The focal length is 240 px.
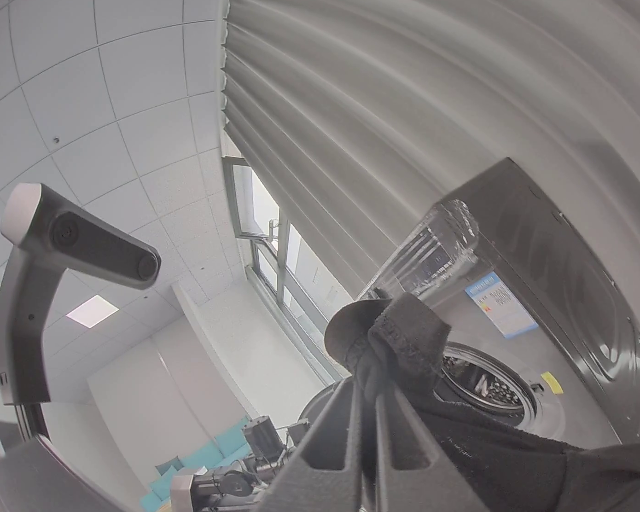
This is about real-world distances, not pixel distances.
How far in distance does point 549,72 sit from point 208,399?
4.824 m

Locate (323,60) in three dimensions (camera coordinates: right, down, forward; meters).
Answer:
(-0.021, -0.822, 0.839)

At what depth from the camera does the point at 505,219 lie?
32.6cm

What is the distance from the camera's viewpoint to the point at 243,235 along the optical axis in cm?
325.8

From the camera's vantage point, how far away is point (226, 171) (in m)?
2.392

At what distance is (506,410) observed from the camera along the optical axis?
0.448 meters

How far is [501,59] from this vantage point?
0.365 meters

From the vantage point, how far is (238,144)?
1898 mm

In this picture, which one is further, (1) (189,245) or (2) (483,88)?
(1) (189,245)

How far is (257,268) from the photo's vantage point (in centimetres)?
435.9

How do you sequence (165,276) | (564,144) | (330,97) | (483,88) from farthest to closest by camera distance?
(165,276)
(330,97)
(483,88)
(564,144)

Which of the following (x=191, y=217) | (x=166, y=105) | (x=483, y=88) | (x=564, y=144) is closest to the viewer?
(x=564, y=144)

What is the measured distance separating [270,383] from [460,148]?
164.86 inches

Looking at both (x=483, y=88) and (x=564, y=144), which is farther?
(x=483, y=88)

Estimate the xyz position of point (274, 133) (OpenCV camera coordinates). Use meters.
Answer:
(-0.308, -0.761, 1.410)

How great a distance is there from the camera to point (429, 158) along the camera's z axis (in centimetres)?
70.4

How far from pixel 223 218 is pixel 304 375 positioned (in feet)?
9.231

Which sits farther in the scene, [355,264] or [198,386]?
[198,386]

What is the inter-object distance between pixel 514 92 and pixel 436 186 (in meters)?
0.421

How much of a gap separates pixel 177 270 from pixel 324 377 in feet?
9.223

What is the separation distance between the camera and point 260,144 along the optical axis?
1.624m

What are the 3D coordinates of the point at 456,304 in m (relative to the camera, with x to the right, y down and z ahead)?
(0.228, 0.084, 0.355)

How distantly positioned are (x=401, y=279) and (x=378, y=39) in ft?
2.609
